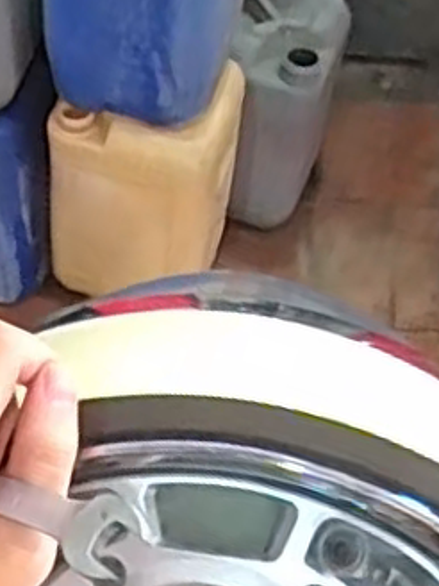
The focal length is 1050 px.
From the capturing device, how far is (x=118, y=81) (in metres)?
1.454

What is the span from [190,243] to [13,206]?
0.280m

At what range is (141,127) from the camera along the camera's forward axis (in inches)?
60.20

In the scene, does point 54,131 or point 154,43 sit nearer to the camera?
point 154,43

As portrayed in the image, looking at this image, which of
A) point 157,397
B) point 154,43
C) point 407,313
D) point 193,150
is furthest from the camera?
point 407,313

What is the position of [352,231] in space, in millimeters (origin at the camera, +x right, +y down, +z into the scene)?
(246, -112, 2006)

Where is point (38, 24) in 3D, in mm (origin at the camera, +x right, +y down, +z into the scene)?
(-258, -379, 1510)

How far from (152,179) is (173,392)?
1232 millimetres

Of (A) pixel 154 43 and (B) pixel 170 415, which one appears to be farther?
(A) pixel 154 43

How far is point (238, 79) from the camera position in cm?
166.7

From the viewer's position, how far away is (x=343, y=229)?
6.593 feet

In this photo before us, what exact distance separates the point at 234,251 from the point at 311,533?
1.560 m

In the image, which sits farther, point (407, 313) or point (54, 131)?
point (407, 313)

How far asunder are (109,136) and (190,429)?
1229 mm

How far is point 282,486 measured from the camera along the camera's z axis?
0.364 m

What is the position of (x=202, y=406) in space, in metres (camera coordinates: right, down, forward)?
(-0.006, 0.038, 0.353)

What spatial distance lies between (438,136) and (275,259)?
0.495 meters

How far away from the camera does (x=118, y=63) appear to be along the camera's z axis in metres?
1.435

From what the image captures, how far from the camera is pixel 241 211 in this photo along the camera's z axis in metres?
1.869

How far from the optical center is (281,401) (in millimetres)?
369

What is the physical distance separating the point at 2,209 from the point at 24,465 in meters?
1.346

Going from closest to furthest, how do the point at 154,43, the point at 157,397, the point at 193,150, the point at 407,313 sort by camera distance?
the point at 157,397 < the point at 154,43 < the point at 193,150 < the point at 407,313

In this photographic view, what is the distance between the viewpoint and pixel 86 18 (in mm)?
1398
